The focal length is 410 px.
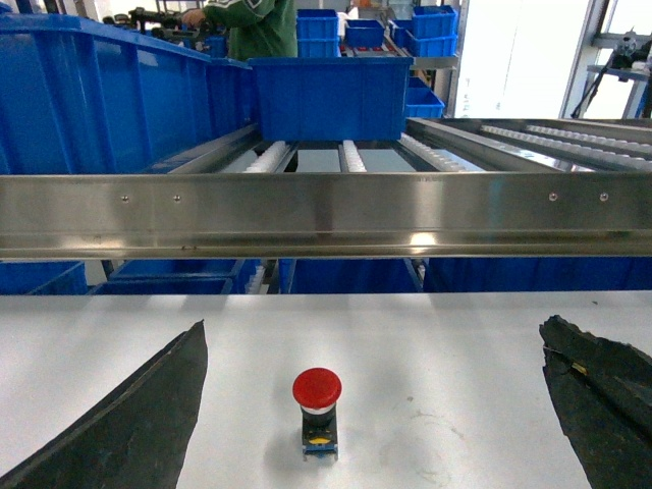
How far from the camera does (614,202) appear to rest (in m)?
0.448

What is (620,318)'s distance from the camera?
1.673ft

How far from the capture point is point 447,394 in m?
0.402

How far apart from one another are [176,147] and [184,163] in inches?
6.61

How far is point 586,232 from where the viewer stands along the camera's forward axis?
0.455 m

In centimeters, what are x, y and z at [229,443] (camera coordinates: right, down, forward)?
(-9.0, 16.3, 35.4)

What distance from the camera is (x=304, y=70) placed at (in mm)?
851

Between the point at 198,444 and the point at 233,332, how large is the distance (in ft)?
0.476

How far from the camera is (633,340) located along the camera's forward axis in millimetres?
476

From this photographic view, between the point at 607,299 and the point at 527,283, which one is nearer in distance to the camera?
the point at 607,299

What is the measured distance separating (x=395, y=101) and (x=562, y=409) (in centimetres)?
87.6

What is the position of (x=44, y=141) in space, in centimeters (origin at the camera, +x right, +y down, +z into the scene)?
(-31.4, -12.4, 44.4)

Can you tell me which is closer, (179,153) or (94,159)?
(94,159)

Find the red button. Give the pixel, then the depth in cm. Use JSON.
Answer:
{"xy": [317, 411], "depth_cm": 30.7}

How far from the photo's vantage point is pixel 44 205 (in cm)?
40.0

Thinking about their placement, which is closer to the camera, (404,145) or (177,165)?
(177,165)

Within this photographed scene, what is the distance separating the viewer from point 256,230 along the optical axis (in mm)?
434

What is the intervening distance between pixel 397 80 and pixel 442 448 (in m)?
0.744
